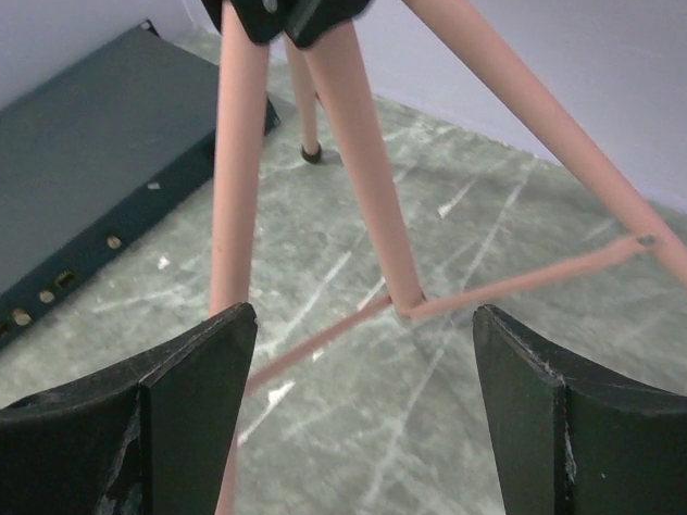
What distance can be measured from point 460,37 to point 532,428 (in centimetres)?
11.2

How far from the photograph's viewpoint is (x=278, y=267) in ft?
1.303

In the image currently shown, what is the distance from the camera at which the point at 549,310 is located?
12.37 inches

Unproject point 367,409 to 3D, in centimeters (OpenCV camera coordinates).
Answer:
(1.7, 10.0, 31.0)

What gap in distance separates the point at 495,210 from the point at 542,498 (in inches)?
12.28

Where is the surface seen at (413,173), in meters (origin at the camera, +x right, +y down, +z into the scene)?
(0.063, -0.076, 0.419)

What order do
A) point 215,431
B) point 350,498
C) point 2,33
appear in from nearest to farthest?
point 215,431, point 350,498, point 2,33

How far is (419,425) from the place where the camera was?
0.295 metres

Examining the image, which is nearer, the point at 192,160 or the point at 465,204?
the point at 465,204

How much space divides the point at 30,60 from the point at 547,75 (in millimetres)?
601

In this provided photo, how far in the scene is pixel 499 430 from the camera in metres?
0.116

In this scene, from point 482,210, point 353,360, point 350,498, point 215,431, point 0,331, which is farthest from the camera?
point 0,331

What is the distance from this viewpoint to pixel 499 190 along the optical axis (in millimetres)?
384

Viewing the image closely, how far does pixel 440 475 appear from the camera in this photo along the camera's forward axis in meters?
0.276

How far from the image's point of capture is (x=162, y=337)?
15.25 inches

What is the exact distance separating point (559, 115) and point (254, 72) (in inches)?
4.07

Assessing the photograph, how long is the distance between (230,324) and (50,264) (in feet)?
1.160

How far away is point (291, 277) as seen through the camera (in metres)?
0.387

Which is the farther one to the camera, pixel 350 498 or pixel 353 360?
pixel 353 360

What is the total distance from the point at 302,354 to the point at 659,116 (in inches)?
11.70

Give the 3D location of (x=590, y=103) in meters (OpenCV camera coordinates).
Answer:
(0.183, -0.114, 0.334)

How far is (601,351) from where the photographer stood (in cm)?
28.9

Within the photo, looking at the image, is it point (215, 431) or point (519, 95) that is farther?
point (519, 95)
